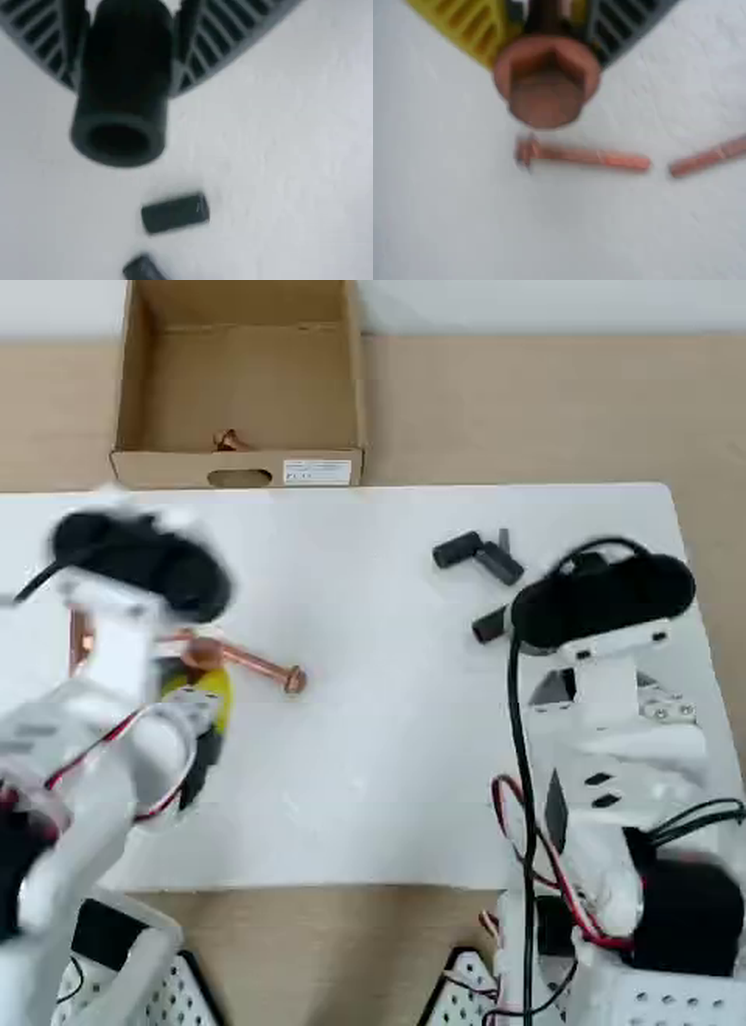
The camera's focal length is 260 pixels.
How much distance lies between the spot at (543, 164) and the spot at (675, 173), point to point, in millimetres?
About 144 mm.
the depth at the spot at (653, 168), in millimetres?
About 291 mm.
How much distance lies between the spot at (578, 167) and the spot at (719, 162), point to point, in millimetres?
About 153 mm.
